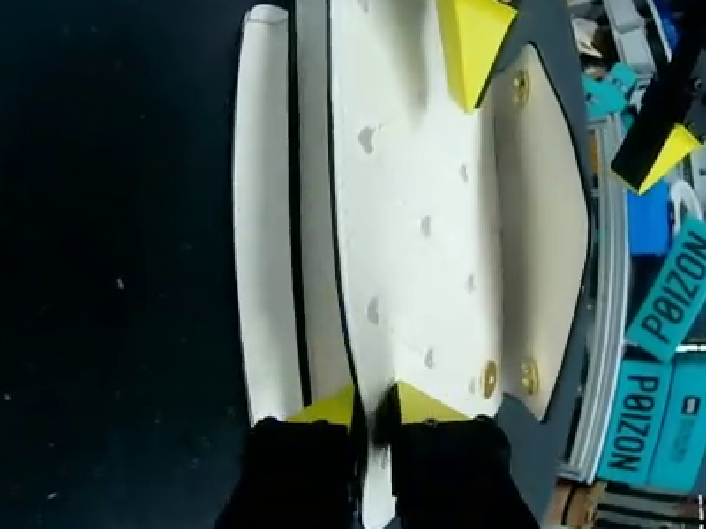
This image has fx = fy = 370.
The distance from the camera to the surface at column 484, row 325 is 0.16 m.
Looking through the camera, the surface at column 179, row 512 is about 0.12 m away.
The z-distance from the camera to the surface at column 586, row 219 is 0.13 m.
